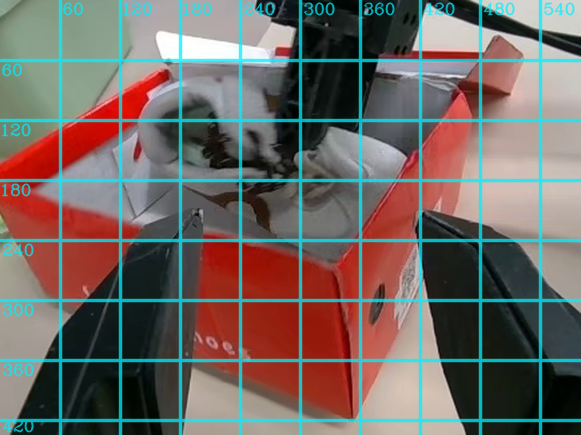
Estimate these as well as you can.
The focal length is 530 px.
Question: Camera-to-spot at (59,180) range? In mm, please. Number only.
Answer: 299

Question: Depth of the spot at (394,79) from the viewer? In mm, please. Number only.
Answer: 275

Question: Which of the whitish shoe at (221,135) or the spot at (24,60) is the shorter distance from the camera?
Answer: whitish shoe at (221,135)

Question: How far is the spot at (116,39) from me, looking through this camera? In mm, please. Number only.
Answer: 568

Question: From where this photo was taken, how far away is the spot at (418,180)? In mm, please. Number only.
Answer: 216

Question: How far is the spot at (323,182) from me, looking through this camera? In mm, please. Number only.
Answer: 244

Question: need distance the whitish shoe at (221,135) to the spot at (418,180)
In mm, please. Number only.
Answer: 107

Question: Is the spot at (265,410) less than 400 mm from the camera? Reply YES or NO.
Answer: YES

